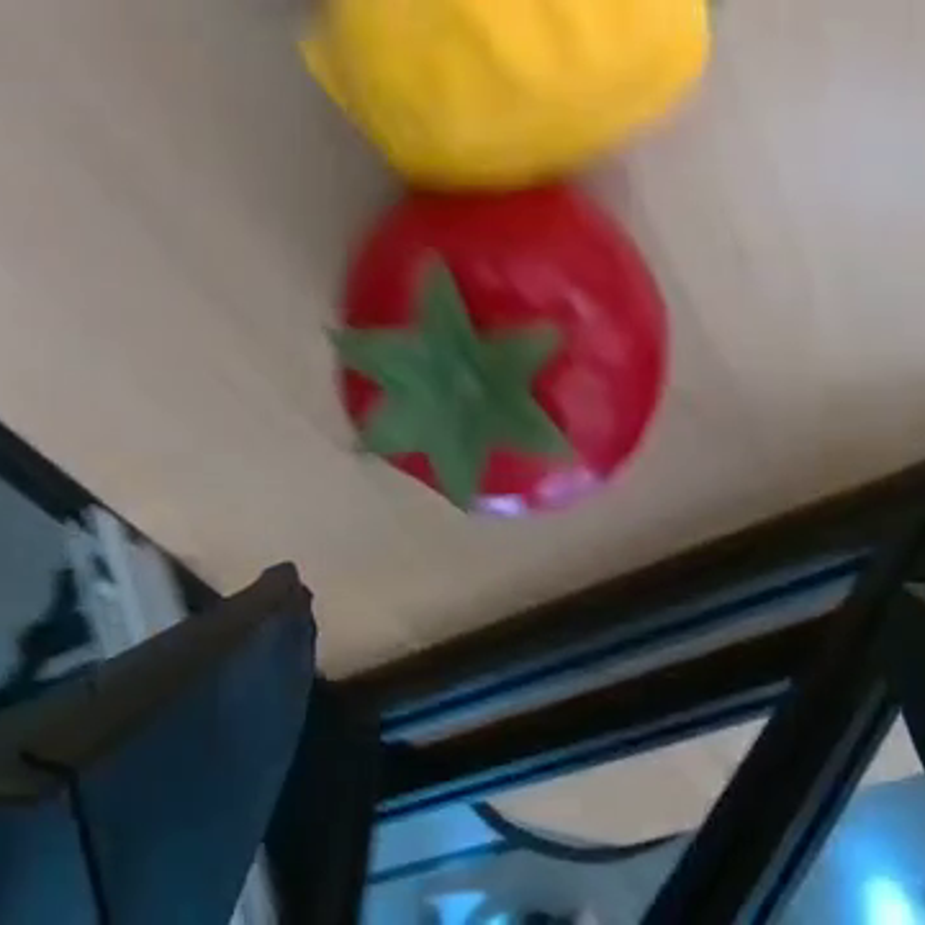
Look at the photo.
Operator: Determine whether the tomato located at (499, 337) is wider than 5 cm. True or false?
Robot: true
